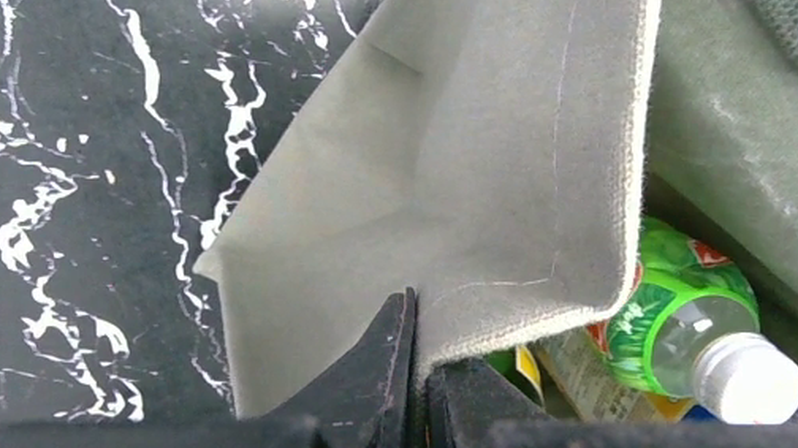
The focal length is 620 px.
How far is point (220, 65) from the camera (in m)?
0.336
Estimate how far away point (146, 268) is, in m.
0.366
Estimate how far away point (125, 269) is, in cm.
36.4
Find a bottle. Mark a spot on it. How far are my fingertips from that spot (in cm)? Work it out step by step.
Where the fingertips would meet: at (419, 308), depth ≈ 14.9 cm
Bottle: at (683, 339), depth ≈ 22.1 cm
Ahead = object depth − fingertip depth = 22.1 − 14.9 = 7.2 cm
Right of the fingertips ≈ 9.3 cm
Down from the fingertips ≈ 2.1 cm
Distance = √(ahead² + right² + down²) = √(7.2² + 9.3² + 2.1²) = 11.9 cm
